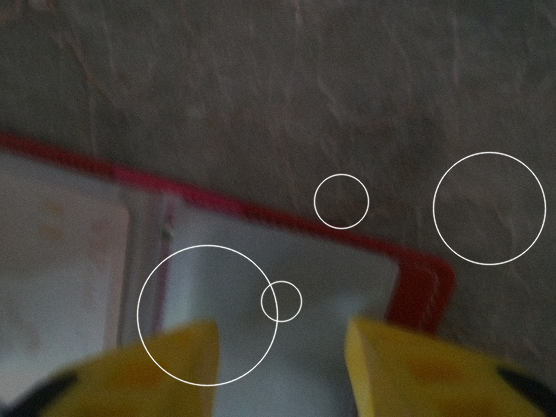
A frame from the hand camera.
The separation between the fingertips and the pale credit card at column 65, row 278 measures 71 millimetres.
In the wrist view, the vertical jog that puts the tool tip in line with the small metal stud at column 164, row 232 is 20 millimetres up.
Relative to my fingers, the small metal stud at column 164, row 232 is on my left.
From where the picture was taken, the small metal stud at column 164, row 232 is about 103 millimetres away.
